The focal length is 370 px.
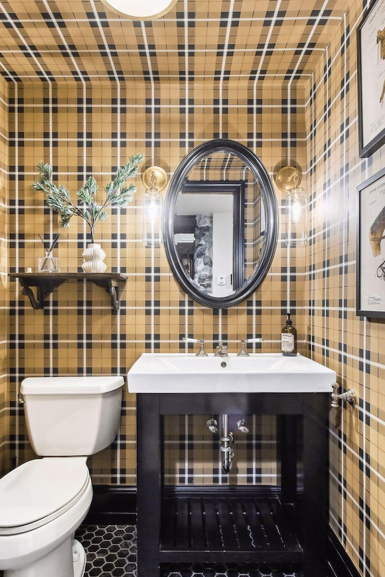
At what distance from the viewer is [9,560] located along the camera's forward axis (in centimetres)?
119

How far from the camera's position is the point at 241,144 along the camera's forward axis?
2031 mm

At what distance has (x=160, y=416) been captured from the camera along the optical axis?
1.54m

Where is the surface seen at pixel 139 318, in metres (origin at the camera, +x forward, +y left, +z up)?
(2.01, 0.29, -0.16)

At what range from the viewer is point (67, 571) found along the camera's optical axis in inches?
56.0

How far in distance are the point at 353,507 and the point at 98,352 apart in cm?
136

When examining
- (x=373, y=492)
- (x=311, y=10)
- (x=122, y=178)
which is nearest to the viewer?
(x=373, y=492)

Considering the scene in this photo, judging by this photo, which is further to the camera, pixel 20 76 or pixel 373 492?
pixel 20 76

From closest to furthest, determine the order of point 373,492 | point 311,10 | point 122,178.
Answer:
1. point 373,492
2. point 311,10
3. point 122,178

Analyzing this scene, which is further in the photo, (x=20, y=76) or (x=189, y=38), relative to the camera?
(x=20, y=76)

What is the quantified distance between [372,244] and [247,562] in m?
1.39

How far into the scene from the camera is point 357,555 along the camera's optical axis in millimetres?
1378

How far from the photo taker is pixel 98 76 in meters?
1.95

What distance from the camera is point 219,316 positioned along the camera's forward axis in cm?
202

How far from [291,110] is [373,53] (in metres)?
0.80

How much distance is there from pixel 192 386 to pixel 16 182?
1468 mm

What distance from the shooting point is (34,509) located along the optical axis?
128 cm

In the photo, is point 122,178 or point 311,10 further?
point 122,178

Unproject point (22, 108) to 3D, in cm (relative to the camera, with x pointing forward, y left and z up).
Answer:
(202, 93, 98)

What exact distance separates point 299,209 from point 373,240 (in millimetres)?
777

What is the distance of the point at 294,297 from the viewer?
2037mm

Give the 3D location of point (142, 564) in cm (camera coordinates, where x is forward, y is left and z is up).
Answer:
(151, 21, -114)

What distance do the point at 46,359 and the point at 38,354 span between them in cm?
5
